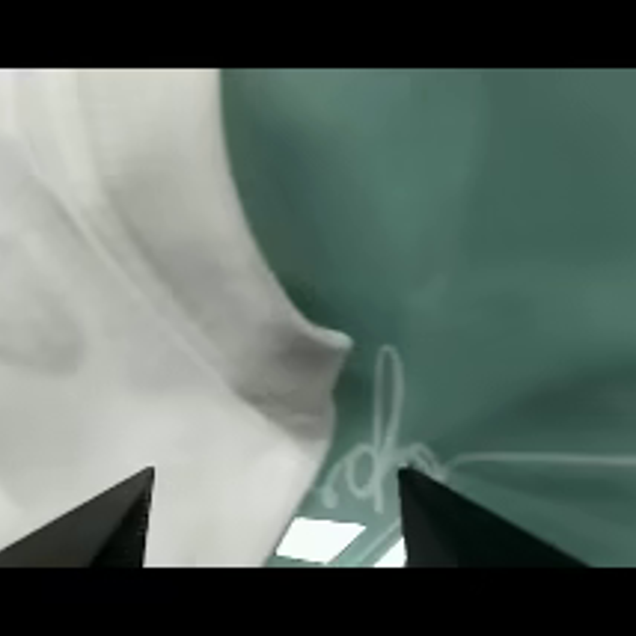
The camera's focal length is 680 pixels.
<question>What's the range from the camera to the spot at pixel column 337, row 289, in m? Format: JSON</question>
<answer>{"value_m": 0.164}</answer>
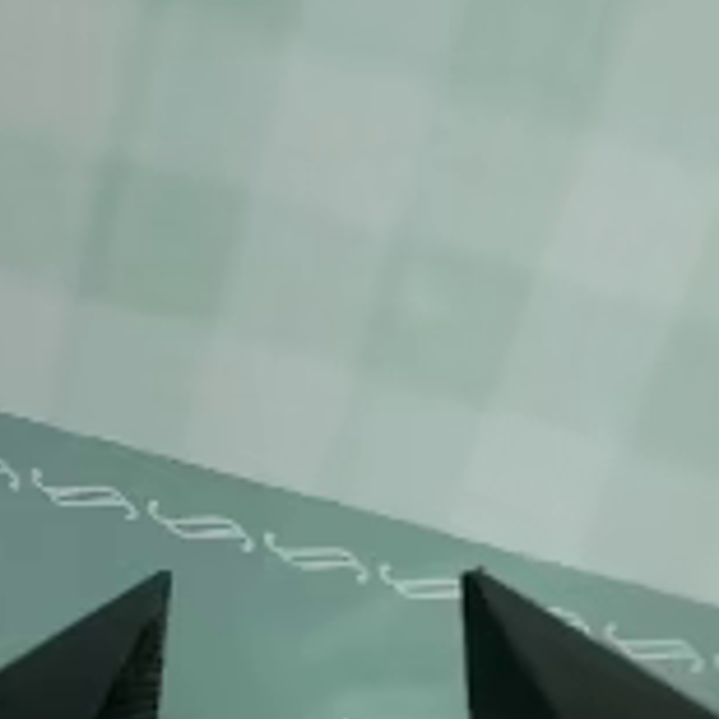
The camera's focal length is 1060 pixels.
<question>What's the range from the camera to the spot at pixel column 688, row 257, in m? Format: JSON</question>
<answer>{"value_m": 0.299}</answer>
